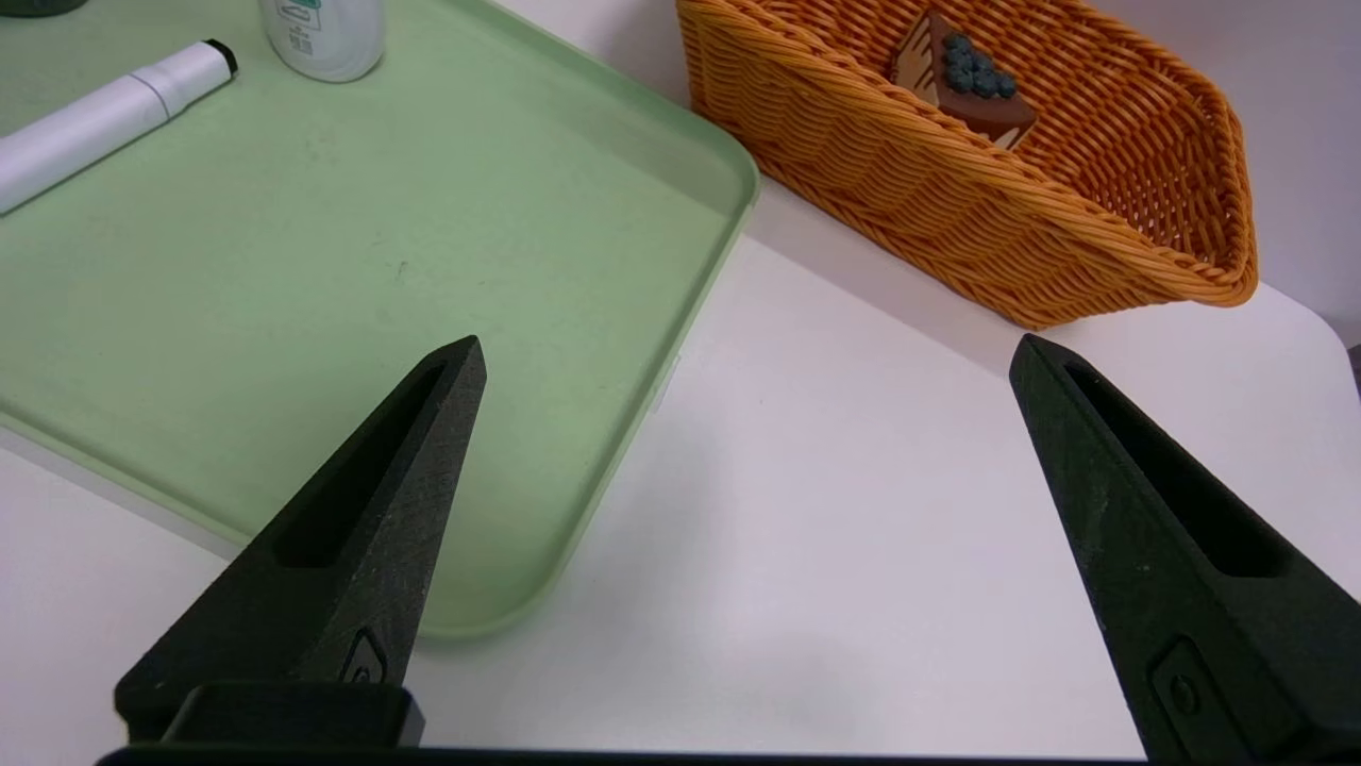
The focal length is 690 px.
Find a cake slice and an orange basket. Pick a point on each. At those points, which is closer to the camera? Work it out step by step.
Cake slice: pixel (947, 70), depth ≈ 34.7 cm
Orange basket: pixel (1085, 225), depth ≈ 27.4 cm
Compare the depths: 27.4 < 34.7
Answer: orange basket
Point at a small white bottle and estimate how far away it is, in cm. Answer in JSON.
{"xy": [323, 33], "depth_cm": 27.4}
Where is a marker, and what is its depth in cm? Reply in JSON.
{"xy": [54, 147], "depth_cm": 22.8}
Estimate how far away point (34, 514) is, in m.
0.190
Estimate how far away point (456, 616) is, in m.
0.209
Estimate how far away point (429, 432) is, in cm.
9.2
